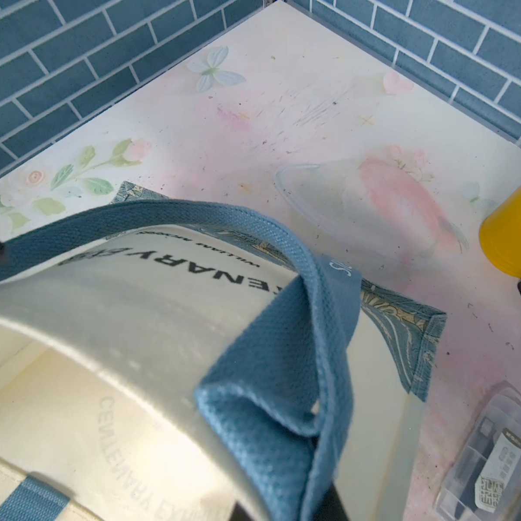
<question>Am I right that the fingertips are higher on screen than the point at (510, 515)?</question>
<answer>Yes.</answer>
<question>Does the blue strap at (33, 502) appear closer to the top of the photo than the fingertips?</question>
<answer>No.</answer>
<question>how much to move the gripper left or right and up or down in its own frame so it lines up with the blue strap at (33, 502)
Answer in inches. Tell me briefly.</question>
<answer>Move 7.3 inches left and 6.1 inches down.</answer>
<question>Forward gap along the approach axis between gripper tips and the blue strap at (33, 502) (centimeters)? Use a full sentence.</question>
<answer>In the gripper's forward direction, the gap from the tips to the blue strap at (33, 502) measures 5.8 centimeters.</answer>
